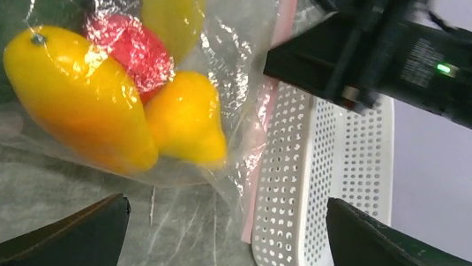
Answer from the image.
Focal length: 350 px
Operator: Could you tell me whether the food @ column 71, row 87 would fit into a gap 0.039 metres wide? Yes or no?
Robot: no
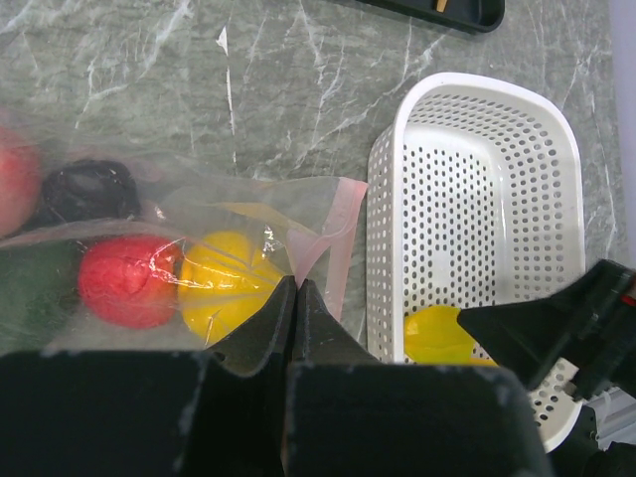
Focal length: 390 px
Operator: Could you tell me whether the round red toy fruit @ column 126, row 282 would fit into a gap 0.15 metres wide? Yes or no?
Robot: yes
